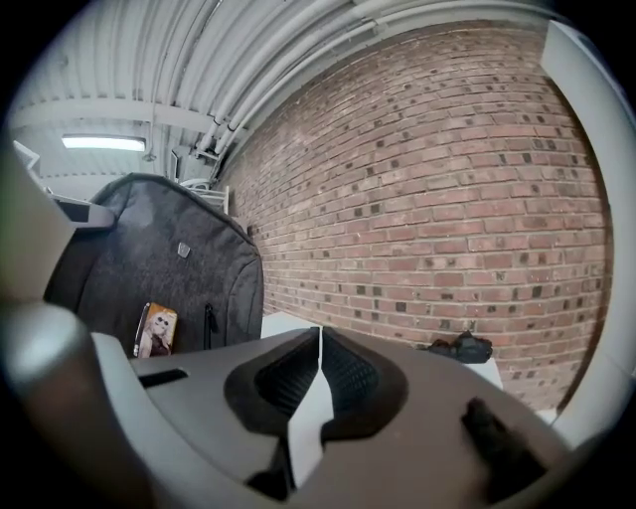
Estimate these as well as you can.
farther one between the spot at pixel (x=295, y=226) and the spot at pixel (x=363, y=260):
spot at pixel (x=295, y=226)
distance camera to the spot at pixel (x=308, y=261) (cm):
85.9
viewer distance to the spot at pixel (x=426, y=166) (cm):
45.3
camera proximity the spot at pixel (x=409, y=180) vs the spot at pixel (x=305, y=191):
spot at pixel (x=409, y=180)
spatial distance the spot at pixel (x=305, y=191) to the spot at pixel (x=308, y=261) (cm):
41.8
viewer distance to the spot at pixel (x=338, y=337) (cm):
9.1
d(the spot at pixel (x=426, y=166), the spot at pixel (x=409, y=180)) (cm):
8.7
